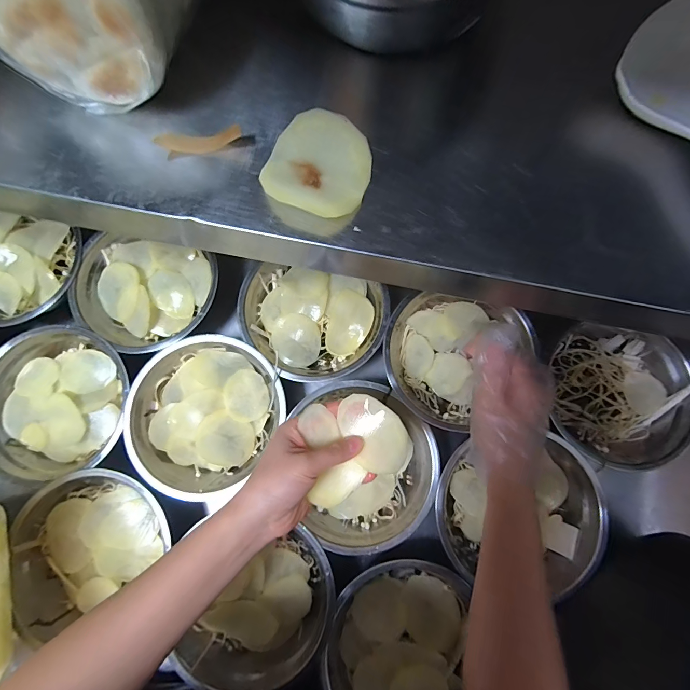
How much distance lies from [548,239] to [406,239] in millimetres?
86

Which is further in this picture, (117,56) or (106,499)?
(106,499)

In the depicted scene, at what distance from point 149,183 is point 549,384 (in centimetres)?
34.9

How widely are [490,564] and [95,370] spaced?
0.51 meters

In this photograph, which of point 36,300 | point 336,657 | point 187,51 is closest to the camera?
point 187,51

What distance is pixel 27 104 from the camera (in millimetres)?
236

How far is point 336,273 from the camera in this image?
471 mm

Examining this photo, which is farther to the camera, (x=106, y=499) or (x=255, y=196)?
(x=106, y=499)

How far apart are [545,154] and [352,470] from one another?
299 mm

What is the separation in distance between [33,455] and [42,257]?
0.26m

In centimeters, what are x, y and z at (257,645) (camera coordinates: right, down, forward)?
(-10.1, 34.7, 39.6)

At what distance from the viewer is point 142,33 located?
0.600 ft

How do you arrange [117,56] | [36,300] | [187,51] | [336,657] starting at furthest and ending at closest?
[36,300] > [336,657] > [187,51] > [117,56]

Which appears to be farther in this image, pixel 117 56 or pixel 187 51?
pixel 187 51

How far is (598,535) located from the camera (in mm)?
395

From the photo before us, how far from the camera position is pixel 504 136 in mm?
267

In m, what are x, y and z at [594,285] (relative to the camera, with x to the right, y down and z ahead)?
(0.145, -0.035, 0.199)

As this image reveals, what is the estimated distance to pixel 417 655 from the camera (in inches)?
14.75

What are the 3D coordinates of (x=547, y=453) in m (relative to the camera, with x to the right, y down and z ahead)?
(0.253, 0.135, 0.427)

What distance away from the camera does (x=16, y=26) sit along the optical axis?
0.608 feet

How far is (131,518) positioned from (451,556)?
0.38 metres

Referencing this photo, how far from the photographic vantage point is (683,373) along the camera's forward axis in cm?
42.5

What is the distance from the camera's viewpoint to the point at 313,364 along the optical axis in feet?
1.51
